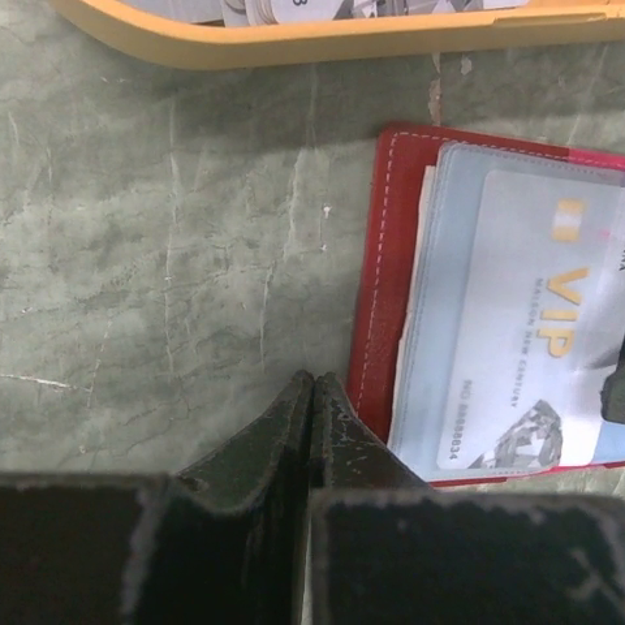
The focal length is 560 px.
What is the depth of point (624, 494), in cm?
21.1
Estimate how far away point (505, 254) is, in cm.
15.1
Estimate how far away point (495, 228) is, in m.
0.148
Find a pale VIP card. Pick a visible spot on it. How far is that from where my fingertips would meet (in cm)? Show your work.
Where the fingertips would meet: at (315, 382), depth: about 14.9 cm
Pale VIP card: at (564, 228), depth: about 15.4 cm
Forward = object depth - fingertip depth = 15.4 - 14.9 = 0.5 cm
Right of the fingertips: about 6.8 cm
Down from the fingertips: about -4.1 cm
Total distance = sqrt(forward^2 + right^2 + down^2) = sqrt(0.5^2 + 6.8^2 + (-4.1)^2) = 8.0 cm
